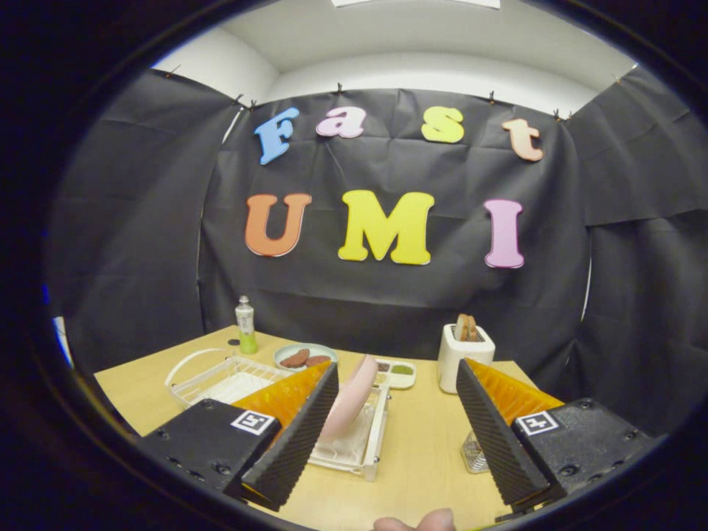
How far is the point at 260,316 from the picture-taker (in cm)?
91.8

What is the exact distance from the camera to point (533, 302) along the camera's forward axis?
0.699 meters

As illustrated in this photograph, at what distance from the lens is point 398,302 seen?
809mm

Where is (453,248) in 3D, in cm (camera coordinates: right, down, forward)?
(34.4, -6.8, 77.4)

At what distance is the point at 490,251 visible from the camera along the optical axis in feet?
2.441

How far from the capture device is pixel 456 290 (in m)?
0.767

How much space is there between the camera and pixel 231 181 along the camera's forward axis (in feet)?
3.092

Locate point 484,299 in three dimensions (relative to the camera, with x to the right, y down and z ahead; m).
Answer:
(0.462, 0.141, 0.748)

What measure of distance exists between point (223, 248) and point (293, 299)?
0.423 meters

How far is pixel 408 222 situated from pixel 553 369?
0.957 metres

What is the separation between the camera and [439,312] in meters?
0.777

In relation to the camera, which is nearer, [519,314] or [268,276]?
[519,314]

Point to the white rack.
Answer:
(358, 450)

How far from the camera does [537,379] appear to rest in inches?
26.18

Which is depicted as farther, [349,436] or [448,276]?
[448,276]

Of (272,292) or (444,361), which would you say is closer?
(444,361)

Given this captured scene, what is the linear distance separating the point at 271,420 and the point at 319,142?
1.037m

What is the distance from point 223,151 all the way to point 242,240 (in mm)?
601
